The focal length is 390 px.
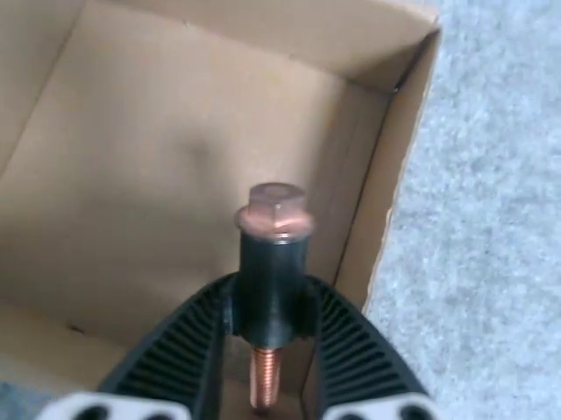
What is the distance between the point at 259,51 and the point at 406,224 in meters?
0.104

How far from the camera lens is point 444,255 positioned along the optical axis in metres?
0.175

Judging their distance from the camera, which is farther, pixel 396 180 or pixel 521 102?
pixel 521 102

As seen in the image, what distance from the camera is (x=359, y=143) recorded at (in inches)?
7.09

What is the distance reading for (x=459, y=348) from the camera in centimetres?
16.8

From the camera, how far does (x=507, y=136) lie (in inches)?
7.30

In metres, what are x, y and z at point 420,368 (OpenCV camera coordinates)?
(0.054, 0.067, 0.166)

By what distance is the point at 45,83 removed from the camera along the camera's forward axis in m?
0.172

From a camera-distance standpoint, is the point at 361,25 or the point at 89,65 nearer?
the point at 361,25

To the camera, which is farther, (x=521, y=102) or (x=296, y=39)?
(x=521, y=102)

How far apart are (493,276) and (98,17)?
8.40 inches

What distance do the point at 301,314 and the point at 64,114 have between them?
142 millimetres

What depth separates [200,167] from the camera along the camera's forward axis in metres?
0.175

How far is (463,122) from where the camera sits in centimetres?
18.6

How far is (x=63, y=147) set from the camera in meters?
0.174

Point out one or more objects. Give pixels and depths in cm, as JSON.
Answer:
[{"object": "cardboard box", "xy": [377, 175], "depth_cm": 15.9}, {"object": "sleeve", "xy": [272, 270], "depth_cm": 9.8}, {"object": "bolt", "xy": [273, 211], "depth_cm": 9.1}]

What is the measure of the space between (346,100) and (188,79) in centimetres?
7.3

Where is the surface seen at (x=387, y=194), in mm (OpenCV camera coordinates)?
(33, -5, 136)
